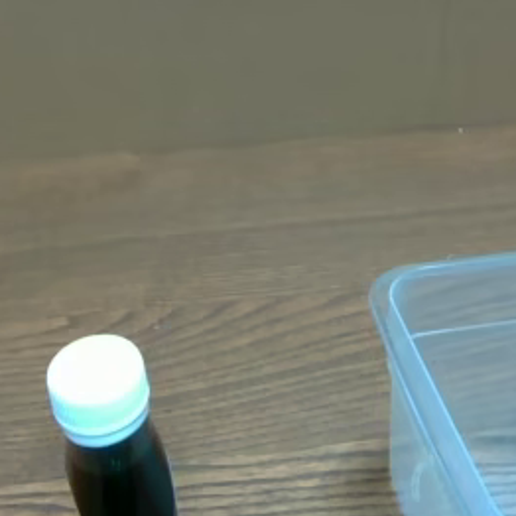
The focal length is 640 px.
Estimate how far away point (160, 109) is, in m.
0.589
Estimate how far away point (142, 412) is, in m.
0.192
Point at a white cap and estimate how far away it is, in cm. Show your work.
Position in the image: (97, 375)
Endpoints: (86, 337), (112, 442)
Apparent span = √((112 − 86)² + (442 − 337)²) = 108 px
Real span ≈ 3.4 cm
Depth = focal length × real span ÷ apparent span = 640 × 3.4 ÷ 108 = 20.1 cm
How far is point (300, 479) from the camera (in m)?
0.286
